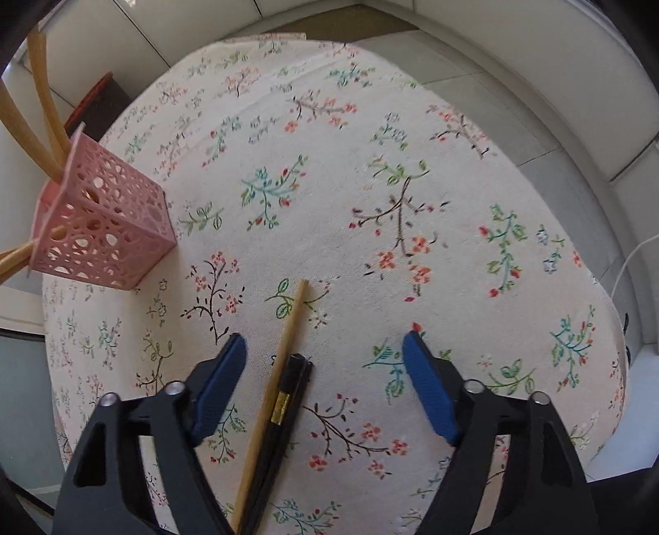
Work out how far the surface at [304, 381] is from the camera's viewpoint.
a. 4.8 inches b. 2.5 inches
a
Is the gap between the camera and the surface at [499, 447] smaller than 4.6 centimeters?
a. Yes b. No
b
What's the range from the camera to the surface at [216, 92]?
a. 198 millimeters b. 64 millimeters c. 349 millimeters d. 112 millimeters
a
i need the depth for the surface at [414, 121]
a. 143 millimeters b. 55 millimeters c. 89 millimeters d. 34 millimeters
a
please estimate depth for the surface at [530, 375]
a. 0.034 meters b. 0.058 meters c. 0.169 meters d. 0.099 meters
d
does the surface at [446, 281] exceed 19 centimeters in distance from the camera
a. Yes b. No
b
